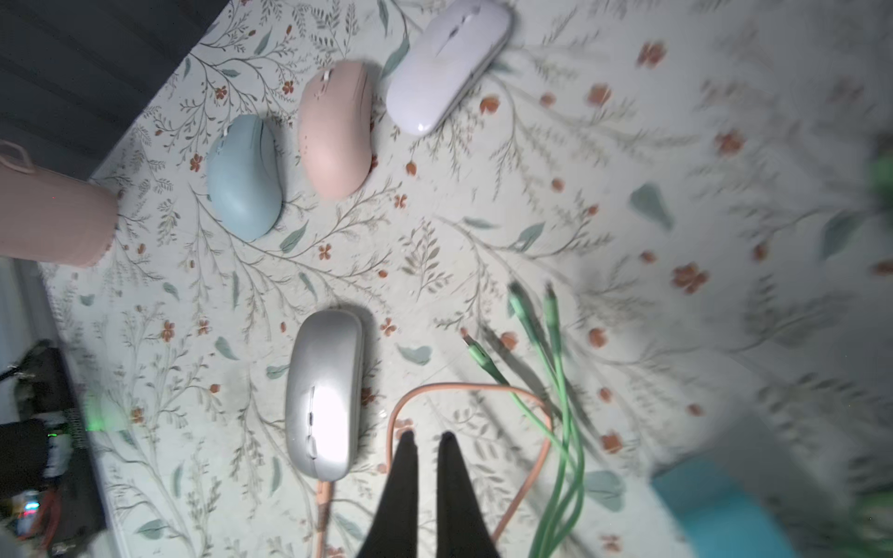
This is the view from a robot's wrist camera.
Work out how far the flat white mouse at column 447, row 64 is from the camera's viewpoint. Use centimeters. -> 22.7 cm.
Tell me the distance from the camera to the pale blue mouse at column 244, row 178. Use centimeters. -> 26.1 cm.
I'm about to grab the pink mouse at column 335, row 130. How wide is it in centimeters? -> 5.6 cm.
